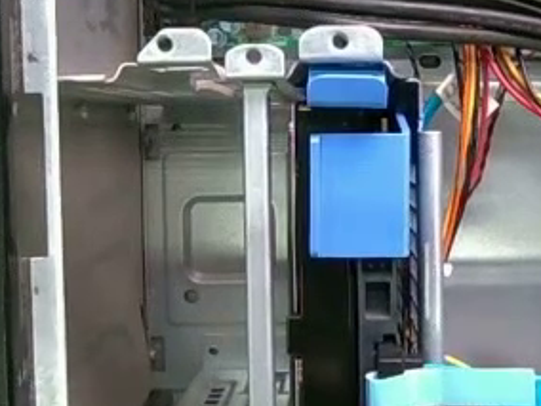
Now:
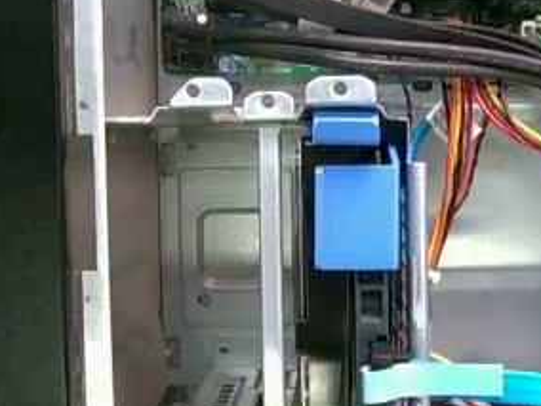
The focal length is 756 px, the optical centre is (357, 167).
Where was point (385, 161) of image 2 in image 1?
[393, 128]
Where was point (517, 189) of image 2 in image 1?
[533, 176]
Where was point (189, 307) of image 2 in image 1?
[175, 304]
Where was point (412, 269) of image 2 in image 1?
[424, 258]
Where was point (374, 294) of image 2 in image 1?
[380, 287]
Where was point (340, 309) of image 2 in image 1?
[340, 305]
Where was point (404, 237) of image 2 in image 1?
[415, 222]
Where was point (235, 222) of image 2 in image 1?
[225, 211]
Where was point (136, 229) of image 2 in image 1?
[113, 217]
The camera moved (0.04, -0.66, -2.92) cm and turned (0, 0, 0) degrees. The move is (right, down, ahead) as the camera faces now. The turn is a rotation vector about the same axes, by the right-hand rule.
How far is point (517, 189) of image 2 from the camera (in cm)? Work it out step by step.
Same point in image 1: (533, 176)
Lens distortion: small
With the camera's turn undone = (533, 176) rotated by (0, 0, 0) degrees = (533, 176)
Disparity in x = 533 − 517 = 16 px
Pixels from centre = 533 − 357 = 176 px
Depth = (focal length × move right − pixels from centre × move ahead) ÷ disparity = (756 × 0.04 − 176 × (-2.92)) ÷ 16 = (30.24 − (-513.92)) ÷ 16 = 544.16 ÷ 16 = 34.0 cm
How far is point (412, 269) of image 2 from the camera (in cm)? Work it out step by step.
Same point in image 1: (424, 258)
Lens distortion: small
With the camera's turn undone = (424, 258) rotated by (0, 0, 0) degrees = (424, 258)
Disparity in x = 424 − 412 = 12 px
Pixels from centre = 424 − 357 = 67 px
Depth = (focal length × move right − pixels from centre × move ahead) ÷ disparity = (756 × 0.04 − 67 × (-2.92)) ÷ 12 = (30.24 − (-195.64)) ÷ 12 = 225.88 ÷ 12 = 18.8 cm
